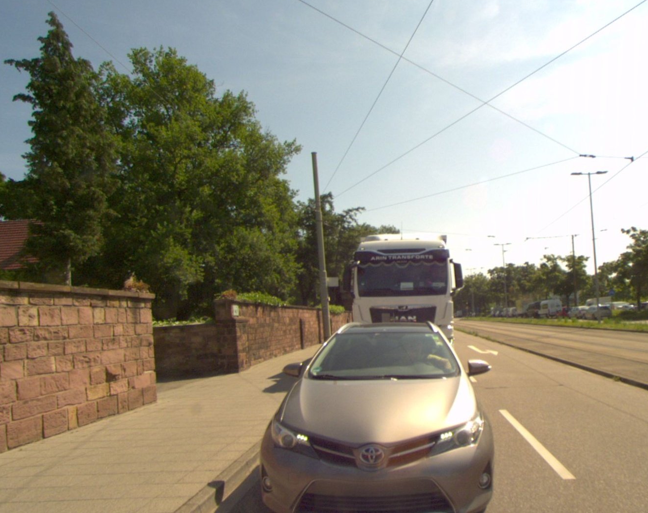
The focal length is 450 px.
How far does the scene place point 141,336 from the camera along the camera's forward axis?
27.9 ft

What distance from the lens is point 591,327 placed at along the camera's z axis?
24949 mm

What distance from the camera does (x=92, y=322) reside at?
734 centimetres

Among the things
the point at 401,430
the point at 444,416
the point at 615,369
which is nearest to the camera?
the point at 401,430

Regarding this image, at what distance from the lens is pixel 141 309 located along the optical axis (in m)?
8.62

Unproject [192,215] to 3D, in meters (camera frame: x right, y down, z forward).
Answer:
(-9.38, -2.83, 37.46)

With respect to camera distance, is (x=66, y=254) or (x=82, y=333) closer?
(x=82, y=333)

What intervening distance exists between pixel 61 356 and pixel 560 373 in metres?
10.4

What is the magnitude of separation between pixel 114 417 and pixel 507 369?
9.41 metres

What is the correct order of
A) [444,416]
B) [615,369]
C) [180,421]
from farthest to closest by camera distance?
1. [615,369]
2. [180,421]
3. [444,416]

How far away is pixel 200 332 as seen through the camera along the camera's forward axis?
13.7 meters

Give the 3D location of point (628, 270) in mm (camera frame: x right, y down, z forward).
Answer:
(29850, 1079, 39251)

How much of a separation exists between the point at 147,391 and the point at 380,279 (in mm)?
6561

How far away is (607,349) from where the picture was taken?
553 inches

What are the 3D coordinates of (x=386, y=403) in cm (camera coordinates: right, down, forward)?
(51, 116, 339)

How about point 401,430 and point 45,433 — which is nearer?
point 401,430

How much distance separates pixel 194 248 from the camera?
102 ft

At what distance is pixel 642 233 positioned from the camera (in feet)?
131

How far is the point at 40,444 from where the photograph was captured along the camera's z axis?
6126 millimetres

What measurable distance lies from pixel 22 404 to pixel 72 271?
11.0 meters

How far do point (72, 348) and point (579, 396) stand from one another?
8.38 m

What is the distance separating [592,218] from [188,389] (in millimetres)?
26358

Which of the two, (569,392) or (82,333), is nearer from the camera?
(82,333)
